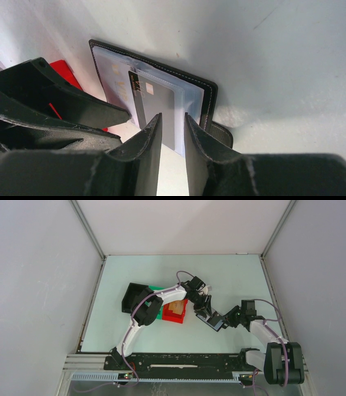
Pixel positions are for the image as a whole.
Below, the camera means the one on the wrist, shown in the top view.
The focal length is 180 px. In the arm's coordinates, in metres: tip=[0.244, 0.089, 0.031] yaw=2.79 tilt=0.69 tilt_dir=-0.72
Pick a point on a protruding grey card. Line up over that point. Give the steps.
Protruding grey card: at (161, 106)
Where the gripper would land: (180, 111)
Gap right in the picture ~ -0.022 m
Gap up in the picture ~ -0.005 m (as if seen from straight overhead; perspective puts the point's pixel above the landing spot)
Picture right, in the arm's axes = (cos(yaw), sin(yaw)) = (cos(2.79), sin(2.79)) = (-0.939, 0.344)
Picture up, in the arm's axes = (-sin(yaw), cos(yaw)) = (-0.344, -0.939)
Move = gap right * picture right + gap up * picture up = -0.022 * (-0.939, 0.344) + (-0.005) * (-0.344, -0.939) = (0.022, -0.003) m
Target = tip + move = (0.244, 0.089) + (0.022, -0.003) = (0.266, 0.086) m
Distance to move = sqrt(0.022**2 + (-0.003)**2) = 0.022 m
Lined up to begin with (within 0.02 m)? 0.022 >= 0.02, so no
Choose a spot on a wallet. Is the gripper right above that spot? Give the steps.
Wallet: at (210, 96)
Where the gripper would land: (180, 111)
Gap right in the picture ~ 0.022 m
Gap up in the picture ~ 0.023 m
Picture right, in the arm's axes = (cos(yaw), sin(yaw)) = (cos(2.79), sin(2.79)) = (-0.939, 0.344)
Picture up, in the arm's axes = (-sin(yaw), cos(yaw)) = (-0.344, -0.939)
Move = gap right * picture right + gap up * picture up = 0.022 * (-0.939, 0.344) + 0.023 * (-0.344, -0.939) = (-0.029, -0.014) m
Target = tip + move = (0.244, 0.089) + (-0.029, -0.014) = (0.215, 0.075) m
Distance to move = sqrt((-0.029)**2 + (-0.014)**2) = 0.032 m
Lined up (within 0.02 m)? 0.032 >= 0.02, so no
